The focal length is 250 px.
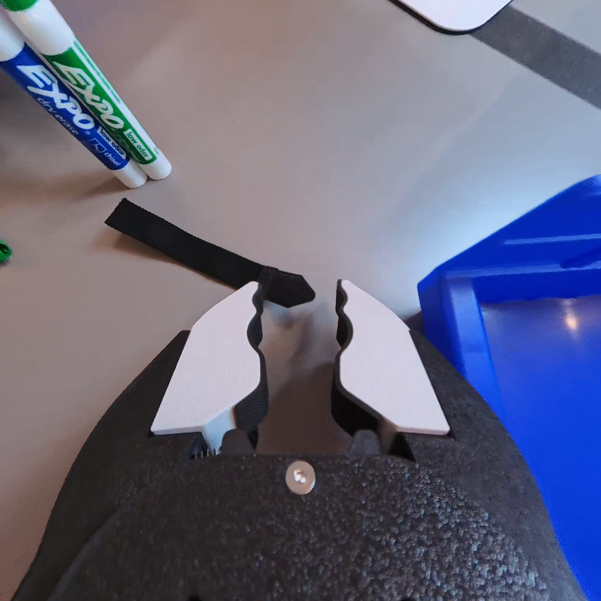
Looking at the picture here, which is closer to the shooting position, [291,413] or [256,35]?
[291,413]

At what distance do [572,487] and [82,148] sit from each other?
1.274 ft

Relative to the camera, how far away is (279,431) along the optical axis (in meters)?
0.15

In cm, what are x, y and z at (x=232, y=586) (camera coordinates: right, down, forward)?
(-1.0, 4.3, 3.8)

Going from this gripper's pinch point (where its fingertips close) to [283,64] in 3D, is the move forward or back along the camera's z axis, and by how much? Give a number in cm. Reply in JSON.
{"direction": "forward", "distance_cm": 6.2}

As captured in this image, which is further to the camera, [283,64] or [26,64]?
[283,64]

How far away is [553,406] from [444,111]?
0.699 ft

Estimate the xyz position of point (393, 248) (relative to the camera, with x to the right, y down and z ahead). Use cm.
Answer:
(6.3, -3.5, 17.1)

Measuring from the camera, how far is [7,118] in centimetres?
20.4

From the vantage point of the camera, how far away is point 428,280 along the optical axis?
125 millimetres

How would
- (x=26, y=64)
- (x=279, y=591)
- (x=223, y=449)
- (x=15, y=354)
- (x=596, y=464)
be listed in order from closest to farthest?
(x=279, y=591) → (x=223, y=449) → (x=26, y=64) → (x=596, y=464) → (x=15, y=354)

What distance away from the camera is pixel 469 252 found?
99 millimetres

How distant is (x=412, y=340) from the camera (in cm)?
8.9

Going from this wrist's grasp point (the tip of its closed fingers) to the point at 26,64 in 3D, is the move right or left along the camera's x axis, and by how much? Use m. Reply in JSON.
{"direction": "left", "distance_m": 0.120}

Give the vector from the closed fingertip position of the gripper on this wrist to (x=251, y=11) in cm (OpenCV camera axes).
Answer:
(-4.3, -24.3, 7.5)

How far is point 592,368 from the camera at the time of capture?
0.485 ft

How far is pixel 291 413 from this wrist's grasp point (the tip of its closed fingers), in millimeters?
77

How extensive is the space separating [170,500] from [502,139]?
270 millimetres

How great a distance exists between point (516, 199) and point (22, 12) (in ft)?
0.89

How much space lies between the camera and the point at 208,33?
0.22 meters

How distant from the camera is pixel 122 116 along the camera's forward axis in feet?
0.47

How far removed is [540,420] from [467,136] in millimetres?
195

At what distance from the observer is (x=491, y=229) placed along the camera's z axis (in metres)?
0.17

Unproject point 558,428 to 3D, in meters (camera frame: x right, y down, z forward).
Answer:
(0.145, 0.072, 0.142)

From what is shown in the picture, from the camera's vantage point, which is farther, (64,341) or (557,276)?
(64,341)

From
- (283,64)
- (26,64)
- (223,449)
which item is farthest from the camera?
(283,64)

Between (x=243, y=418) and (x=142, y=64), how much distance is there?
29.5 centimetres
